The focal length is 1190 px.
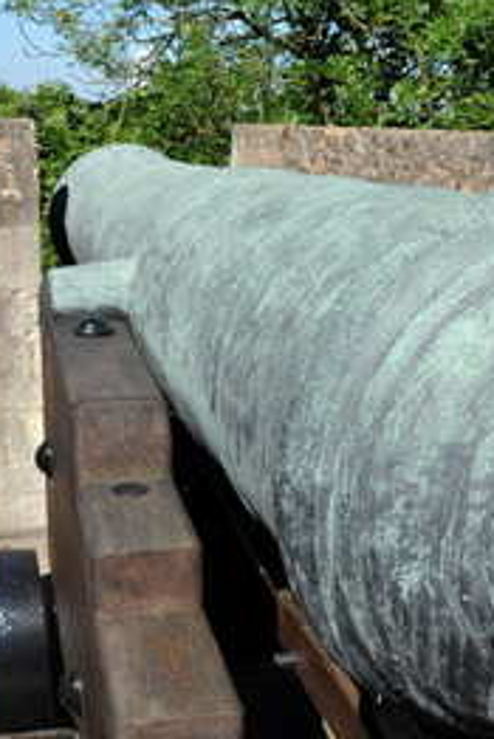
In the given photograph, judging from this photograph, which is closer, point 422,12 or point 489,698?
point 489,698

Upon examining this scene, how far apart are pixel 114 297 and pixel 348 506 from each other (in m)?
1.94

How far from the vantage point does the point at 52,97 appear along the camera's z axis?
7431mm

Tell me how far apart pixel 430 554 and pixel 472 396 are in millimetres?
163

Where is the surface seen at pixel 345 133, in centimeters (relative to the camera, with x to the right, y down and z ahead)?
(37, -89, 447)

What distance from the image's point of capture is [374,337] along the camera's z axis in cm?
133

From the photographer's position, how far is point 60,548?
131 inches

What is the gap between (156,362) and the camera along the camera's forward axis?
8.78 feet

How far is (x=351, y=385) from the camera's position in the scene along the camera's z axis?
1.32 metres

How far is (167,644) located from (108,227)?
187 cm

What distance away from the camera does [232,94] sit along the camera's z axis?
7.37 metres

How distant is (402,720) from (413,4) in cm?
598

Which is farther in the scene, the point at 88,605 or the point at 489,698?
the point at 88,605

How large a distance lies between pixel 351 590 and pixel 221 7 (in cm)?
743

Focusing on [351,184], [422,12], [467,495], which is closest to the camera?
[467,495]

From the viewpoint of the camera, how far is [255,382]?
1.72m

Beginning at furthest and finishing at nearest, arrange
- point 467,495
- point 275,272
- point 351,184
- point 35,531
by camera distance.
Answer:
point 35,531, point 351,184, point 275,272, point 467,495

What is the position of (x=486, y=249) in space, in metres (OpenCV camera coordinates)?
(0.26, -0.13, 1.25)

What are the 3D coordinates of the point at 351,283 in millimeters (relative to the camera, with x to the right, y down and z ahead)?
(131, -108, 1493)

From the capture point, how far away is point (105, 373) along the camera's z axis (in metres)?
2.77

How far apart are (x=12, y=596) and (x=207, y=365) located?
152 cm

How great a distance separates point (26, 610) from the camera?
10.9ft
